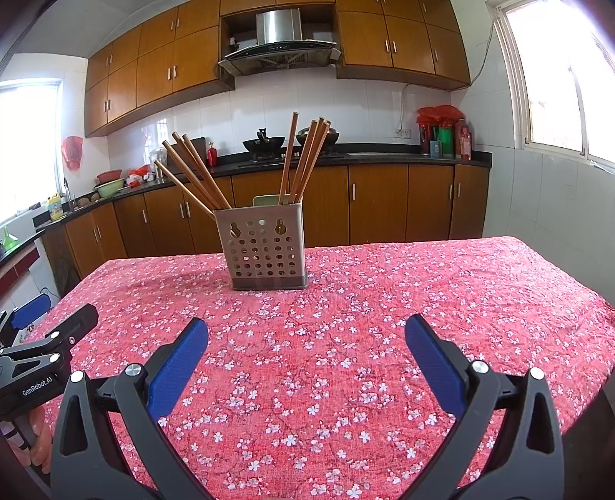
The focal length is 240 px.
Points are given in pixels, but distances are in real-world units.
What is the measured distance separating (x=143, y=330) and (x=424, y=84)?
2470 mm

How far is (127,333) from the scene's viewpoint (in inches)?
11.06

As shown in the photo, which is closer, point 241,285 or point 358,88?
point 241,285

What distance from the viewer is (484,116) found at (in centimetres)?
126.4

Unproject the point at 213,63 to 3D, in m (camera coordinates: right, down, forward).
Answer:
(-0.706, -1.409, 1.272)

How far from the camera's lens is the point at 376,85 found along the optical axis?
1.664 metres

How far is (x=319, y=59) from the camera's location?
1.450m

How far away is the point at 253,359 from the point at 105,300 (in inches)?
14.65

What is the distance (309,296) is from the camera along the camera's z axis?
0.368m

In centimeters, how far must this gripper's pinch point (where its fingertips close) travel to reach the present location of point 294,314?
20.4

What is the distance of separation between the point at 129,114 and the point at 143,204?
93.7 centimetres

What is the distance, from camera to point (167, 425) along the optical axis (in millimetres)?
160

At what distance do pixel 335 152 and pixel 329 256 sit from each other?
1.677 metres

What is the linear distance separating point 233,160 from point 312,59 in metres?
1.117

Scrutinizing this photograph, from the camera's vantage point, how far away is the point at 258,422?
0.580ft

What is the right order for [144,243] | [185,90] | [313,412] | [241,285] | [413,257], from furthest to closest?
[144,243], [185,90], [413,257], [241,285], [313,412]

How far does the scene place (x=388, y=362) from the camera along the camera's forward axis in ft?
0.765

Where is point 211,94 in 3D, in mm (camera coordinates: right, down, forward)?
(-849, -1387, 1652)

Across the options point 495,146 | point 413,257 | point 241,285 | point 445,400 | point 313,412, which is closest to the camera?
point 445,400

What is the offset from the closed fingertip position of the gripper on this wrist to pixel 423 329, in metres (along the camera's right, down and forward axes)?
(0.050, -0.002, -0.038)

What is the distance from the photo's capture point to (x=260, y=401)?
0.657 feet

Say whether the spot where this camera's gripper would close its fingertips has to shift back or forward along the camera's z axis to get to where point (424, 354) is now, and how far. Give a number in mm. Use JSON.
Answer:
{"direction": "back", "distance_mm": 43}

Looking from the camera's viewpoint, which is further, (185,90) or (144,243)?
(144,243)

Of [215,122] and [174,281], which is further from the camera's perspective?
[215,122]

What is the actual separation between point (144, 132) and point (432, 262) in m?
2.667

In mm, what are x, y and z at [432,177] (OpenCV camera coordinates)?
(879, -509, 1442)

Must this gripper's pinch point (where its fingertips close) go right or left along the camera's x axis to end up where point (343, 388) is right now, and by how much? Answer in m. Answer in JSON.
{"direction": "right", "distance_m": 0.037}
